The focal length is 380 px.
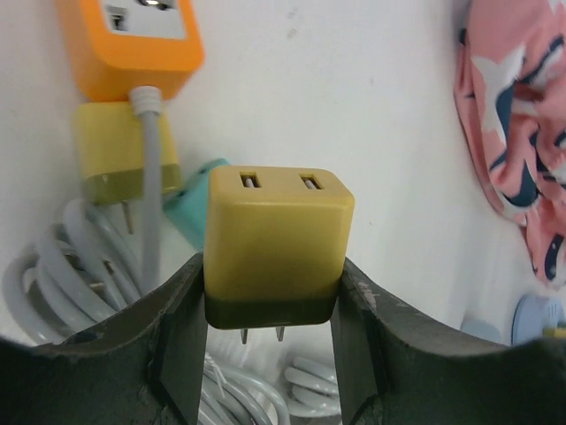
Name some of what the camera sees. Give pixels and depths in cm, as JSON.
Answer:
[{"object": "orange strip", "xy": [128, 40], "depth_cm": 14.7}, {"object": "yellow plug", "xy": [277, 239], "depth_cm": 10.7}, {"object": "teal plug", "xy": [194, 208], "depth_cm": 19.2}]

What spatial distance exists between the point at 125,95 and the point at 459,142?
14.20 inches

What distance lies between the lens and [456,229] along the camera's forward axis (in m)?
0.403

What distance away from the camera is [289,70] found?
26.7 cm

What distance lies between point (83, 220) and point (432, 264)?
1.034 feet

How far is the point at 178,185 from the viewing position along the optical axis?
0.599ft

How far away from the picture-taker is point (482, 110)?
39.0 cm

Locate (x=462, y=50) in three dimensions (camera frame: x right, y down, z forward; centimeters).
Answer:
(19.9, -18.0, 42.5)

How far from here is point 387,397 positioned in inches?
2.76

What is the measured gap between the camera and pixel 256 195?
0.335 ft

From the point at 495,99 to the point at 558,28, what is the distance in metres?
0.095

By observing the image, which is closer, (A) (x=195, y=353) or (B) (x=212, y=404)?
(A) (x=195, y=353)

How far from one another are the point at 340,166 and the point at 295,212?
0.650 feet

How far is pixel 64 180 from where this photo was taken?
17.4 cm

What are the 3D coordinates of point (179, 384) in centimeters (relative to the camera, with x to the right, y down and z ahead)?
(-2.5, 4.1, 9.1)

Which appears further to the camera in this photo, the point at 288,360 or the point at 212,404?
the point at 288,360

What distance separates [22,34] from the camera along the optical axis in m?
0.166

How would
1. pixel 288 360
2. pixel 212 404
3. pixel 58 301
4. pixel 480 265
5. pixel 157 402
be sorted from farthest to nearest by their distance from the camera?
pixel 480 265, pixel 288 360, pixel 212 404, pixel 58 301, pixel 157 402
